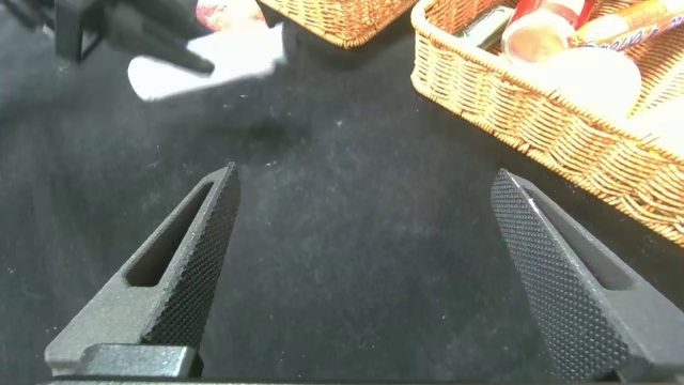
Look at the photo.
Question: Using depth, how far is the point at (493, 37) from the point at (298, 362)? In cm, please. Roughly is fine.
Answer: ~32cm.

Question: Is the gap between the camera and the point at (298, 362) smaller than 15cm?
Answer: Nope.

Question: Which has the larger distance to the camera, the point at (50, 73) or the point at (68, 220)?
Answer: The point at (50, 73).

